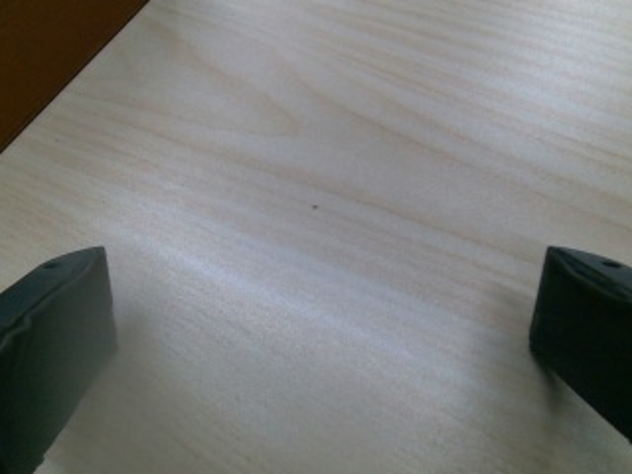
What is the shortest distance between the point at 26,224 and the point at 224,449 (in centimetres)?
8.1

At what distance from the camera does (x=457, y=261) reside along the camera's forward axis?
115 millimetres

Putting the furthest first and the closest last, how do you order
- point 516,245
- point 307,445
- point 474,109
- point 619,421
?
point 474,109 → point 516,245 → point 307,445 → point 619,421

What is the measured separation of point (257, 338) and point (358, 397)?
0.027 m

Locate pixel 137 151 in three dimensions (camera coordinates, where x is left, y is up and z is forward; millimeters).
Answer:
(54, 26, 126)

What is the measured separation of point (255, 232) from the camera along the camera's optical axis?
0.116 meters

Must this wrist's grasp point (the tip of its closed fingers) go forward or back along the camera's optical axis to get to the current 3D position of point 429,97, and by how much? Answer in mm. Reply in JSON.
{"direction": "forward", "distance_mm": 28}

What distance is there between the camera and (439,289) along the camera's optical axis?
0.112m

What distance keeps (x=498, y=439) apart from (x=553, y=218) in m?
0.061

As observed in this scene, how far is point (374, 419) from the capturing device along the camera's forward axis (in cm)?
9.7

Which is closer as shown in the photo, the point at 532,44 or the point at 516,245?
the point at 516,245

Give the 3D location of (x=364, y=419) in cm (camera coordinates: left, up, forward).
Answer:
(-1.1, -4.1, 9.7)

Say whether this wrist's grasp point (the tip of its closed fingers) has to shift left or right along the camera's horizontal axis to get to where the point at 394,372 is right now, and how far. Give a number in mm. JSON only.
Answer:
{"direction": "right", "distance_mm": 18}

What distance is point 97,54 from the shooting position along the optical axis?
0.145 metres

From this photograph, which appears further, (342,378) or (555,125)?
(555,125)

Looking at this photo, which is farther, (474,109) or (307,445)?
(474,109)

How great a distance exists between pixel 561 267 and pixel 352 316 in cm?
4.6

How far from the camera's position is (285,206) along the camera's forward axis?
12.0cm

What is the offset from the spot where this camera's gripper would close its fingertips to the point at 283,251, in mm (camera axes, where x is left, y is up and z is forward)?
(9, 3, 1)

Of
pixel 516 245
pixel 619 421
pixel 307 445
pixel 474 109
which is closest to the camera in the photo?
pixel 619 421

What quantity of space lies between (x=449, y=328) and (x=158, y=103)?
109 millimetres

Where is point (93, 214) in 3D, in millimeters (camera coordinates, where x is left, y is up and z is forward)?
(62, 6, 116)

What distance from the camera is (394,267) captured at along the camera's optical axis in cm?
11.4

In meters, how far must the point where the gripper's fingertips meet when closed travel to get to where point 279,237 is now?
0.012

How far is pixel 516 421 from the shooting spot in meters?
0.099

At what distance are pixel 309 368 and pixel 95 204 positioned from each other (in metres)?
0.075

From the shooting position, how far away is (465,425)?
0.321 feet
